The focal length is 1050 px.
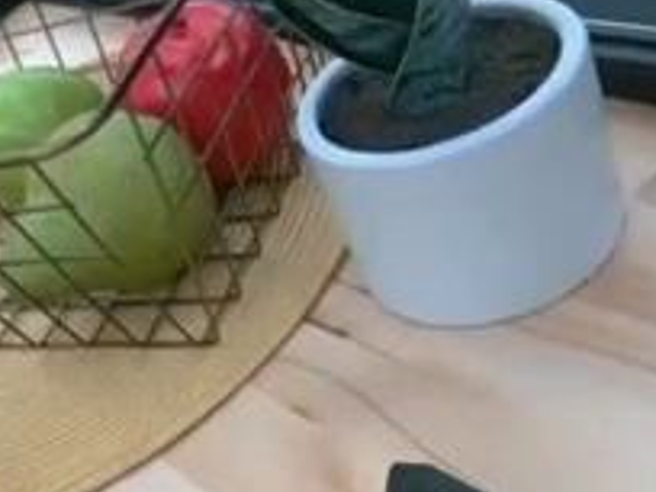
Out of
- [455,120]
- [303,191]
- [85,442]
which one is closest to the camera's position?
[455,120]

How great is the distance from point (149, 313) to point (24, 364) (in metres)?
0.064

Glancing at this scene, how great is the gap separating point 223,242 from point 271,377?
87mm

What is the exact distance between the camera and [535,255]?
37.3cm

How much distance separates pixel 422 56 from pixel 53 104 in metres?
0.180

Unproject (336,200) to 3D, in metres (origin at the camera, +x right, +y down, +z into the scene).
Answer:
(0.001, -0.015, 0.381)

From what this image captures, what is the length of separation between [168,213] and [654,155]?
0.606ft

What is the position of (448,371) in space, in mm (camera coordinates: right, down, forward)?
(40, 44, 378)

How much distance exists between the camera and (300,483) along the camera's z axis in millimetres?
359

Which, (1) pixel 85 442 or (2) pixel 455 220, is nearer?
(2) pixel 455 220

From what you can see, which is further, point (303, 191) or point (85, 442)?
point (303, 191)

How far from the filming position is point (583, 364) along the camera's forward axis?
0.363m

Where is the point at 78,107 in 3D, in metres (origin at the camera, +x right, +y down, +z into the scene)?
(-0.110, -0.062, 0.459)

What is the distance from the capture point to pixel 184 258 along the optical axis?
0.454 metres

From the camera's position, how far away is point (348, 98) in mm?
388

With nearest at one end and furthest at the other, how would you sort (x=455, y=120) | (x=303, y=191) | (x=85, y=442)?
(x=455, y=120) → (x=85, y=442) → (x=303, y=191)

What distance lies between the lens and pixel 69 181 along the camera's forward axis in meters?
0.418

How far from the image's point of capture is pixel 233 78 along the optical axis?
0.478 m

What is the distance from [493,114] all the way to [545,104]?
0.016 meters

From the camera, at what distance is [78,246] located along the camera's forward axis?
1.374 ft

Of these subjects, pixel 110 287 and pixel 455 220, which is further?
pixel 110 287

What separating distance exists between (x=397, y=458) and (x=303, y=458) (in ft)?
0.108

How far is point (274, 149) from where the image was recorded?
1.675 ft
